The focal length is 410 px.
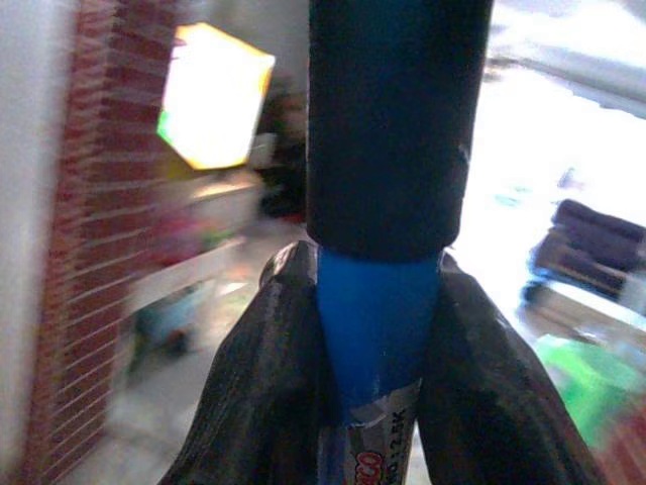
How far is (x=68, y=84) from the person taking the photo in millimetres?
569

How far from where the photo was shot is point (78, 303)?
70.4 cm

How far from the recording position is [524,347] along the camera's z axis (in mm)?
63

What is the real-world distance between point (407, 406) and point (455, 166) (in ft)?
0.145

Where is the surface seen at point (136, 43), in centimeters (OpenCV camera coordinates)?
(-27.3, -28.1, 60.6)

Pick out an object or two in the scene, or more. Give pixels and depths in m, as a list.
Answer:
- dark grip (384, 152): 0.057 m

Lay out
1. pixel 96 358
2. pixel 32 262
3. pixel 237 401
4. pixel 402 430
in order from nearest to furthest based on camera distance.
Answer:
1. pixel 237 401
2. pixel 402 430
3. pixel 32 262
4. pixel 96 358

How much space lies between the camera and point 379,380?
0.070 meters

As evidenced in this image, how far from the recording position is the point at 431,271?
0.214 ft

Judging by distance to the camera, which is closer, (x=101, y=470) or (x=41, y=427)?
(x=41, y=427)

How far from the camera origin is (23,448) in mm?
784

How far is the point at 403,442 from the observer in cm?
7.9

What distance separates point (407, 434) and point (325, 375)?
2.2 cm

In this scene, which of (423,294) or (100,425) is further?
(100,425)

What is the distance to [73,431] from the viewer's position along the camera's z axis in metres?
0.840

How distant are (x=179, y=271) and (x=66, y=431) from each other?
1.309 ft

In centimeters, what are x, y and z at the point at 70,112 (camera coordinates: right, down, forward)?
(-35.3, -17.1, 57.6)
